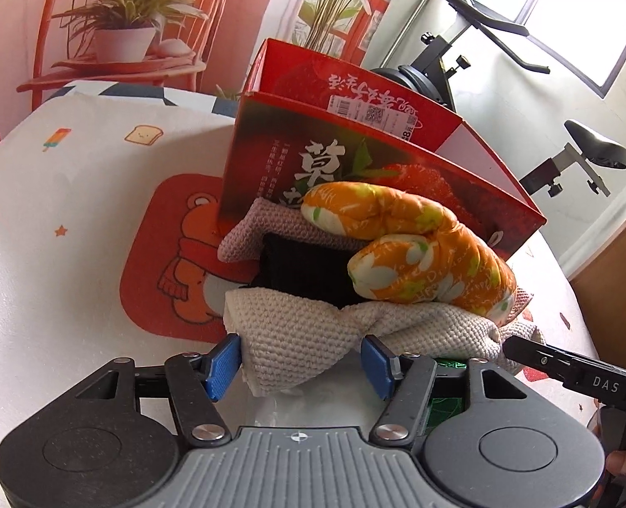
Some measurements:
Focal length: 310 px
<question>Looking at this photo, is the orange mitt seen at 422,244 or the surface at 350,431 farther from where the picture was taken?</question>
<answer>the orange mitt seen at 422,244</answer>
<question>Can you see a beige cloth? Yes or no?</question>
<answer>yes</answer>
